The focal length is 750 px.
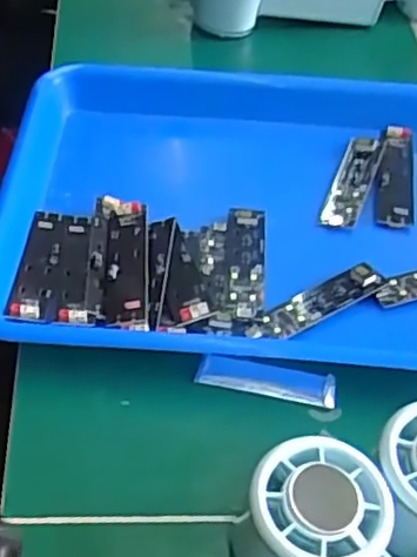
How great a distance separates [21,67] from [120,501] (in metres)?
0.520

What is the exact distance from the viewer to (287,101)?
21.94 inches

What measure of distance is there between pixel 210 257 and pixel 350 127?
0.172m

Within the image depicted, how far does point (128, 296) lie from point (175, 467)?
0.342ft

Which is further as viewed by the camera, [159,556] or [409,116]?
[409,116]

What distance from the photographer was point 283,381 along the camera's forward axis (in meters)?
0.407

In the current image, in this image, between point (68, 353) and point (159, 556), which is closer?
point (159, 556)

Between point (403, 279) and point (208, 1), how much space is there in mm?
289

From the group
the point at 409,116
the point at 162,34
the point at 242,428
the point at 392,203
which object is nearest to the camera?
the point at 242,428

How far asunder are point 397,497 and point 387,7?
48.4 cm

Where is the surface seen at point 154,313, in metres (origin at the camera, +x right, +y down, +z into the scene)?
(-0.031, 0.020, 0.423)

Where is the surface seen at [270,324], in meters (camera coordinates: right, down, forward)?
(0.035, 0.027, 0.428)

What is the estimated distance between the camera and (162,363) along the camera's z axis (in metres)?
0.412

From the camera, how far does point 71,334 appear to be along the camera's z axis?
1.291ft

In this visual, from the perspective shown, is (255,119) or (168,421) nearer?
(168,421)

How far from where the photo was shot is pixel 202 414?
39.5 cm

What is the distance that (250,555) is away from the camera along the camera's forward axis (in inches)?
12.93

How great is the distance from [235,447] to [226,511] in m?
0.037

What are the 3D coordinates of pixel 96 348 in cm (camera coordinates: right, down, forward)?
(-6.2, 3.9, 41.0)

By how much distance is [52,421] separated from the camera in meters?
0.381

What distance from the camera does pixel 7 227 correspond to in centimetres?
44.2

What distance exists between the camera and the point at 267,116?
56.4 centimetres

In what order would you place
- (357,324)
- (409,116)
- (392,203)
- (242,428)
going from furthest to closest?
(409,116) > (392,203) > (357,324) > (242,428)
